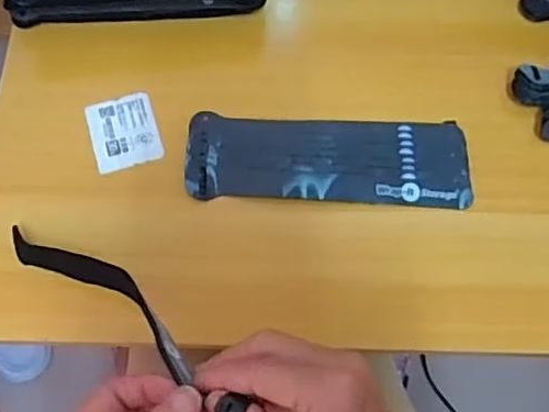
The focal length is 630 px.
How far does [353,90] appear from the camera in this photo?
0.520 metres

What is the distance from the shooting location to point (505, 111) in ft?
1.614

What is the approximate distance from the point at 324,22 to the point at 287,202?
18.2 centimetres

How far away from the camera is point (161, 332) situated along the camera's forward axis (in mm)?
349

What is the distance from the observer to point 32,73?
1.573ft

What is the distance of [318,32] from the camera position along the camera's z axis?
533 millimetres

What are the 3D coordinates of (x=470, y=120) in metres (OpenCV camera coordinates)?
(0.151, -0.067, 0.496)

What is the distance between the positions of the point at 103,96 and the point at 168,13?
0.281ft

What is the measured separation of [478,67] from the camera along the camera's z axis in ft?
1.655

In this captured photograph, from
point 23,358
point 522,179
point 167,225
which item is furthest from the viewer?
point 23,358

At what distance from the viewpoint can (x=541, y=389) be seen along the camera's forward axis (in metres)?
0.895

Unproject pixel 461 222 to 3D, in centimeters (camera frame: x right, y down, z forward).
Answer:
(13.3, 1.1, 46.1)

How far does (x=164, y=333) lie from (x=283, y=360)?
0.078 meters

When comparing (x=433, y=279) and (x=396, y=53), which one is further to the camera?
(x=396, y=53)

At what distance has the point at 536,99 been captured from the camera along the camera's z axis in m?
0.471

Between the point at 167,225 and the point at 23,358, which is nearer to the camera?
the point at 167,225

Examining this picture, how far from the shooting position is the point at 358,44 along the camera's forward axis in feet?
1.733

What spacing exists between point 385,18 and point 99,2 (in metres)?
0.239

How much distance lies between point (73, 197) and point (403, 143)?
24.1 cm

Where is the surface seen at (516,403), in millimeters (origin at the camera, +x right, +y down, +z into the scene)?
(321, 261, 888)

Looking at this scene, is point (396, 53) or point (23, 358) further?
point (23, 358)

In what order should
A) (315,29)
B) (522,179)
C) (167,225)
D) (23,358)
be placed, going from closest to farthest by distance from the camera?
(167,225), (522,179), (315,29), (23,358)

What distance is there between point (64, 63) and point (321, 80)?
0.689ft
